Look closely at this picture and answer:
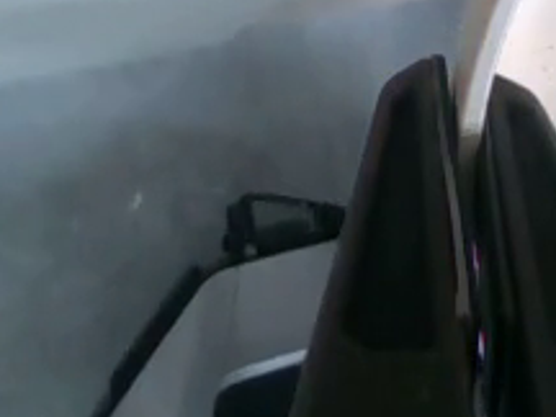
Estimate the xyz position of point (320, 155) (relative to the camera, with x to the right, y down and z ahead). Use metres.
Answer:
(0.050, -0.061, 0.937)

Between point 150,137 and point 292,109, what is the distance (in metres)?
0.15

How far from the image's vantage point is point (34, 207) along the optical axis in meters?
0.87

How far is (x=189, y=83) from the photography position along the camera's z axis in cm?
88.5

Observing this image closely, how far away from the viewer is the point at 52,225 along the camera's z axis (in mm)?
876

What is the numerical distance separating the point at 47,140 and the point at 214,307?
0.781 feet

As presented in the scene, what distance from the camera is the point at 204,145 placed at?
90.1 centimetres

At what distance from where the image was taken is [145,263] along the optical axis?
2.980ft

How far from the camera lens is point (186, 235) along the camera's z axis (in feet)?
3.00

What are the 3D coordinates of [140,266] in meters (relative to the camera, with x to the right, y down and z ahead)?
(-0.140, 0.058, 0.907)

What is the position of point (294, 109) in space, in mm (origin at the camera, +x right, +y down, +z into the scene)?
(20, -111, 920)

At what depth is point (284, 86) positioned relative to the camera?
2.993ft

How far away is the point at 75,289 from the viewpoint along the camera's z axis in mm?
896

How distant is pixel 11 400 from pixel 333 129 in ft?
1.42

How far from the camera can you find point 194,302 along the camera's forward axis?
2.652 feet
